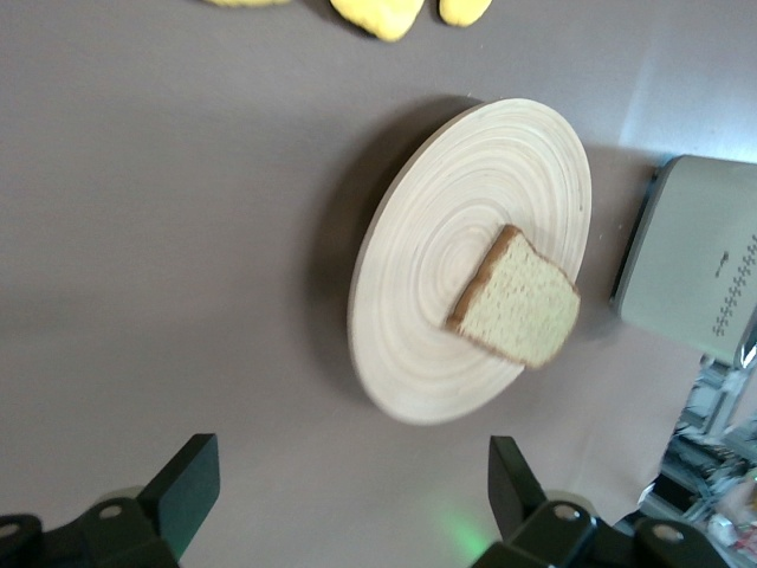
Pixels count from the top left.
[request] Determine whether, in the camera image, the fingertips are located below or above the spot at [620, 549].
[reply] Above
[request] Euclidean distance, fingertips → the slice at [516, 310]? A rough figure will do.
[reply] 13 inches
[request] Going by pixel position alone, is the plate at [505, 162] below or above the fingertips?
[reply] Above
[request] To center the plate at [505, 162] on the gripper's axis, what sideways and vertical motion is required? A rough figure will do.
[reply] Right by 5 inches / up by 6 inches
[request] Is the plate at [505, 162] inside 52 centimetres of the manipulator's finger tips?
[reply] Yep
